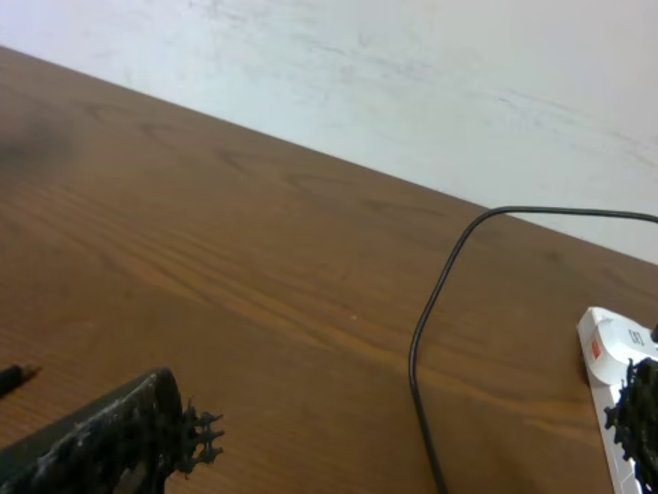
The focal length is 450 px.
measured fingertip distance to the white adapter: 29.1 centimetres.
